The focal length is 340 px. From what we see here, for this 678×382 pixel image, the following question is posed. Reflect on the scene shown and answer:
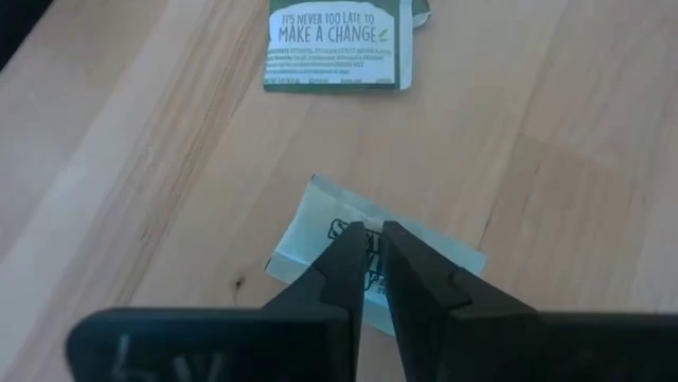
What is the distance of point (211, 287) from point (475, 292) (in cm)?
6.5

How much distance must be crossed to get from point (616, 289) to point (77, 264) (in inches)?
5.66

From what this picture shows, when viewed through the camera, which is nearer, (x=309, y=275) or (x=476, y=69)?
(x=309, y=275)

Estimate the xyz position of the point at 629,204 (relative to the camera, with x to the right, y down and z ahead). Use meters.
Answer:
(0.079, 0.004, 0.093)

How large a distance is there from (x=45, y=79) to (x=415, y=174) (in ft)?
0.372

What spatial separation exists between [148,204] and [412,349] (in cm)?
7.9

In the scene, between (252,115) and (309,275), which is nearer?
(309,275)

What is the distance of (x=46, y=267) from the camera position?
0.093m

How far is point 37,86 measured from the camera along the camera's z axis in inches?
4.02

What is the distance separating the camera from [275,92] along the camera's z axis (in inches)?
3.93

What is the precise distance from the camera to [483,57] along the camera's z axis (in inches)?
3.94

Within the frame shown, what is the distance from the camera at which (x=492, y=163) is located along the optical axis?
9.5 cm

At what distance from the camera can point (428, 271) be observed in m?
0.074

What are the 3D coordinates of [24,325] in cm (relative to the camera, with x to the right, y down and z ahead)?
(-8.3, 3.5, 9.0)

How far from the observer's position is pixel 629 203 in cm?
9.3

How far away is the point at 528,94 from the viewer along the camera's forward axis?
0.098 meters
